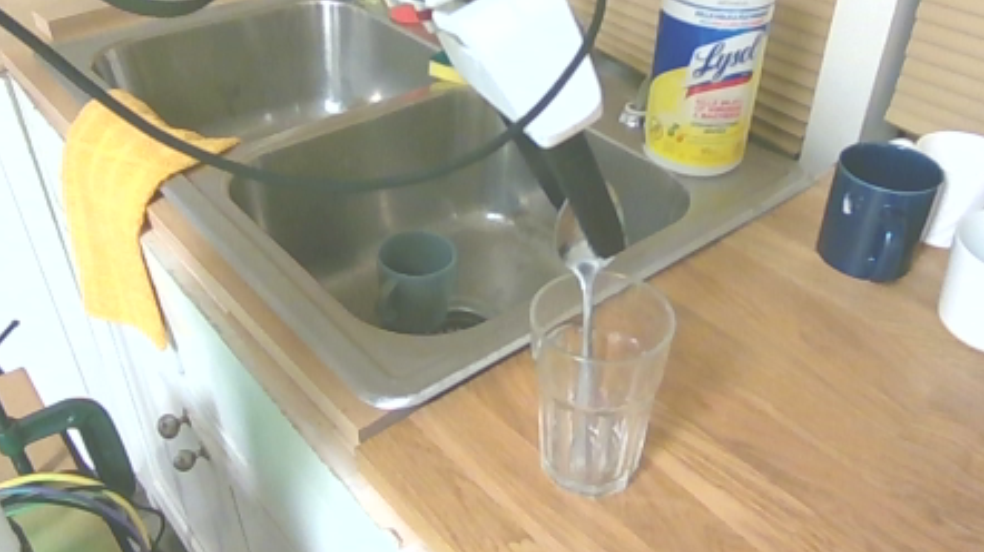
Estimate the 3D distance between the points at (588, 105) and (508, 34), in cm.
5.0
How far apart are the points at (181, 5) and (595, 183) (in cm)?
23.5
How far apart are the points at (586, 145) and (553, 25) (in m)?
0.09
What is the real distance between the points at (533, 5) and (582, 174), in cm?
10.8
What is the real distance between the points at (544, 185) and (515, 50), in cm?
18.2
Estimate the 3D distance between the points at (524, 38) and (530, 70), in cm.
1.4
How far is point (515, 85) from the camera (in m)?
0.39
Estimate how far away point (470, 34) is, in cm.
38.6
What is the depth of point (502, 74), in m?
0.39
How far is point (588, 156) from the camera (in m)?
0.46
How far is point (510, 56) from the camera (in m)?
0.39
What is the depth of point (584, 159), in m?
0.46
